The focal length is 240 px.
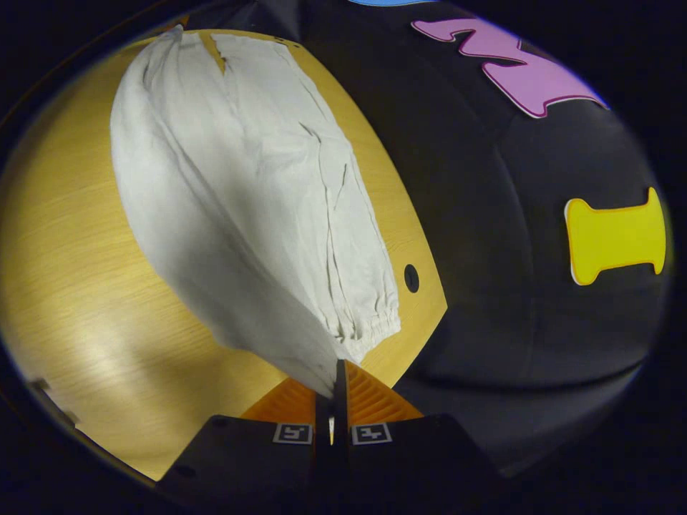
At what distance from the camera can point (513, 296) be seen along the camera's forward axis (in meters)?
0.405

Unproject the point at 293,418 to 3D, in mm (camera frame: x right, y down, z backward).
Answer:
(-19, 73, -69)

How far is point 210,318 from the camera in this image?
16.4 centimetres

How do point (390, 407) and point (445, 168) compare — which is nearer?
point (390, 407)

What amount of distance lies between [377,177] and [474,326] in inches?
18.19

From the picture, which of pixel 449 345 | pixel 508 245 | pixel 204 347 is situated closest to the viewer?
pixel 204 347

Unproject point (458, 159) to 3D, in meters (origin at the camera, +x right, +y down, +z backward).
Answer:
(0.237, -0.227, -0.385)

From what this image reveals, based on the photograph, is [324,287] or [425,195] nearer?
[324,287]

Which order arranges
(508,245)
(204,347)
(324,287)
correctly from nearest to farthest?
1. (204,347)
2. (324,287)
3. (508,245)

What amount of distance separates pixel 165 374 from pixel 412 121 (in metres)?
0.592

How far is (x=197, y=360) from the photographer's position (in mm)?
145

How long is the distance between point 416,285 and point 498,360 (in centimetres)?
38.3

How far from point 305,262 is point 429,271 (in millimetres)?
347

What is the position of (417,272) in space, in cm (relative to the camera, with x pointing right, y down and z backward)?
(15.4, 3.5, -45.8)

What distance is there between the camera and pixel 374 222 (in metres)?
0.366

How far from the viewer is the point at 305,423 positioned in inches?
2.37

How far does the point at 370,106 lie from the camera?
426mm

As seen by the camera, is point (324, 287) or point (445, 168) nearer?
point (324, 287)

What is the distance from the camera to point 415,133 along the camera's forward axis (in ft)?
1.324

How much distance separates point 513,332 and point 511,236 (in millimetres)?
272

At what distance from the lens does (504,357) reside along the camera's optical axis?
1.487ft

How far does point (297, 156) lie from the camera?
27.1 centimetres

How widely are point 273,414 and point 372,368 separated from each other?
0.275m
